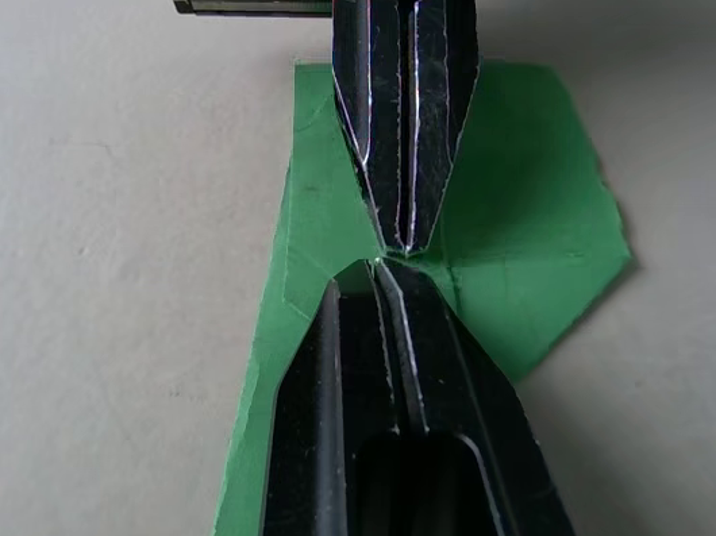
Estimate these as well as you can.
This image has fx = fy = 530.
What distance separates the paper at pixel (523, 231) from the camera?

About 0.111 meters

From the camera's viewpoint, is the spot at (684, 254) closer in than the spot at (45, 132)?

Yes

The spot at (455, 10) or the spot at (143, 24), which one's closer?

The spot at (455, 10)

depth of the spot at (79, 263)

About 0.114 meters

How far does the camera sit from the spot at (574, 474)?

About 0.085 meters

